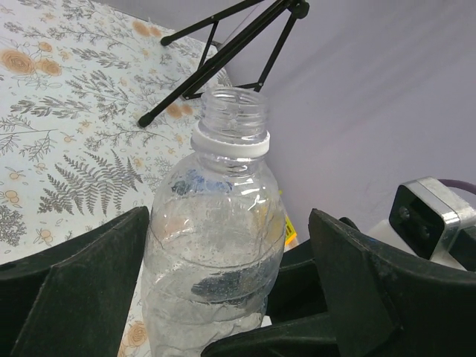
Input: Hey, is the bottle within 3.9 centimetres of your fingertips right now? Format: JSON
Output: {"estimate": true}
